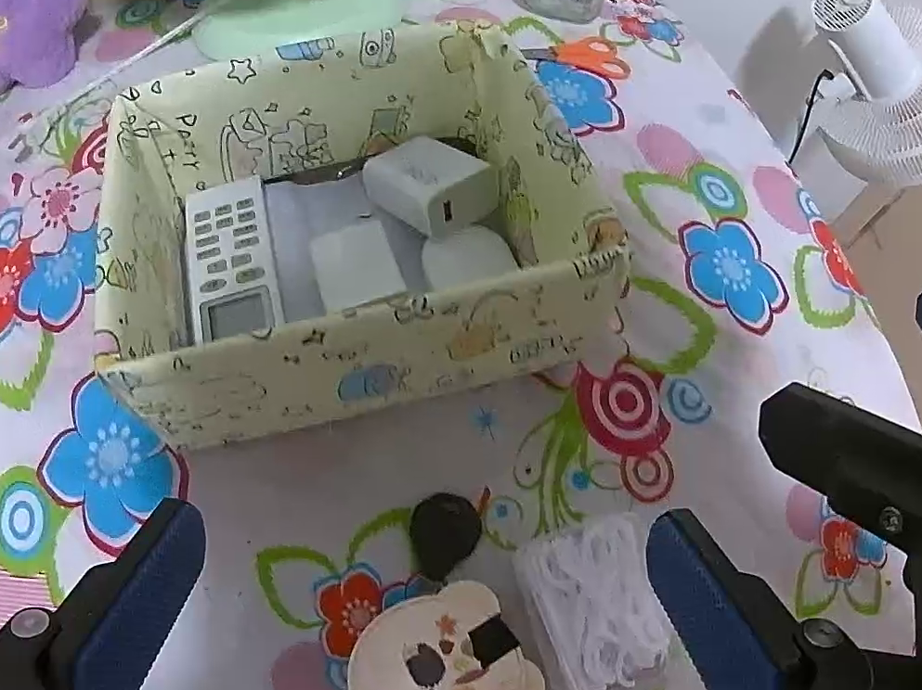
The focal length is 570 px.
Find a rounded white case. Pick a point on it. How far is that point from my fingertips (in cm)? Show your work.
Where the fingertips would meet: at (420, 494), depth ≈ 13.1 cm
Rounded white case: at (468, 261), depth ≈ 27.8 cm
Forward = object depth − fingertip depth = 27.8 − 13.1 = 14.7 cm
Right of the fingertips ≈ 2.3 cm
Down from the fingertips ≈ -7.7 cm
Straight-line distance = √(forward² + right² + down²) = √(14.7² + 2.3² + (-7.7)²) = 16.8 cm
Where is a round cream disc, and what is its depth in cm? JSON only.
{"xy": [445, 673], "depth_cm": 20.9}
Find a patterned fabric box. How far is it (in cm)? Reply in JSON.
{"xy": [380, 353], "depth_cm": 20.1}
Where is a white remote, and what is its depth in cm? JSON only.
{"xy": [231, 261], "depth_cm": 26.7}
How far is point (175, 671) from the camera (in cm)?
21.1
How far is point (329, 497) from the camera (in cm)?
25.2
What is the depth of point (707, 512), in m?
0.257
